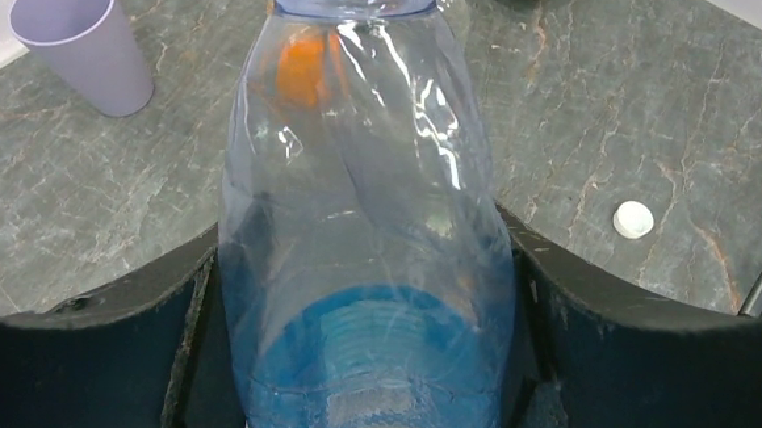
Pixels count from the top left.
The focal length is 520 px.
Comparing the white cap at x=632, y=218 with the lilac cup, the longer one in reality is the lilac cup.
If the lilac cup were picked up and set down at the translucent blue bottle, it would have traveled across the image to the right.
In order to be centred horizontally, the white cap at x=632, y=218 would have to be shifted to the left.
